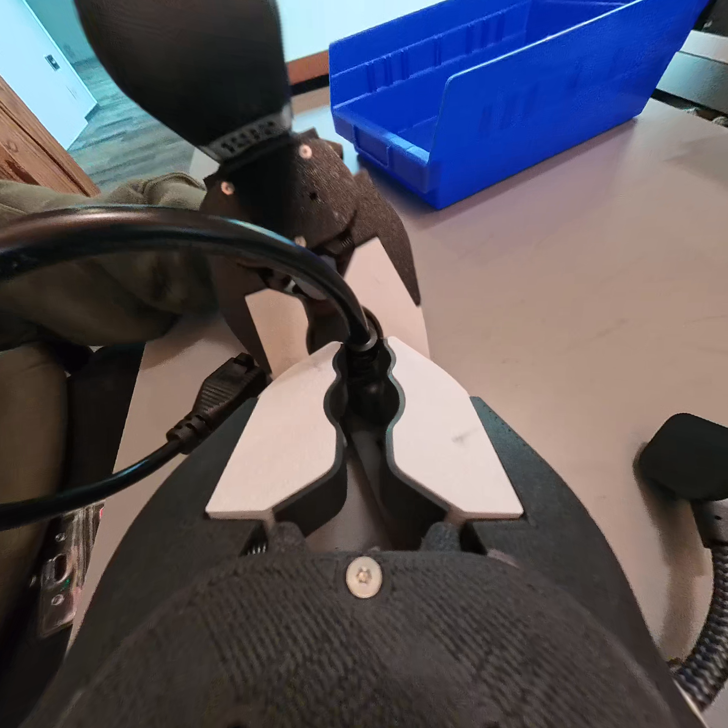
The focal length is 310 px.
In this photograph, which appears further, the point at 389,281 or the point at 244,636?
the point at 389,281

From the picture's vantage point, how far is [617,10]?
0.230 metres

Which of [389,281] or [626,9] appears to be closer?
[389,281]

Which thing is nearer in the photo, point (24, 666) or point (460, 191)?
point (24, 666)

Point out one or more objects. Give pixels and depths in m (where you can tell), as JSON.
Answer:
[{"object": "blue bin", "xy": [492, 98], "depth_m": 0.236}, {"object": "olive sleeve", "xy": [99, 261]}, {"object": "black power cord", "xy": [177, 228]}, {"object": "braided cable", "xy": [719, 607]}]

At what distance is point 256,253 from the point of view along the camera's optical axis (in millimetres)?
75

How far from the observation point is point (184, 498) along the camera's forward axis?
66 mm

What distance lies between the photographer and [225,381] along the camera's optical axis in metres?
0.189

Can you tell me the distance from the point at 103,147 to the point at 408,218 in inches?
169.55

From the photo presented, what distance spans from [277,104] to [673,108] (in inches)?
18.56

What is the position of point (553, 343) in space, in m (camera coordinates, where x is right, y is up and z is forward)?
(0.125, 0.013, 0.201)

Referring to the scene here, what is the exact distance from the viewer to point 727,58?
1.217 ft

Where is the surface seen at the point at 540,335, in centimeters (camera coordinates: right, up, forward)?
(11.9, 1.9, 20.6)

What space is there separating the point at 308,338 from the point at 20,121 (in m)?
0.889

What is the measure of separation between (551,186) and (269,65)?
1.019ft

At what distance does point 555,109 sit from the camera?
0.273 m

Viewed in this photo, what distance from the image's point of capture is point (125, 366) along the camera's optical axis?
28.8cm

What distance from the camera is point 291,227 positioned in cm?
14.6
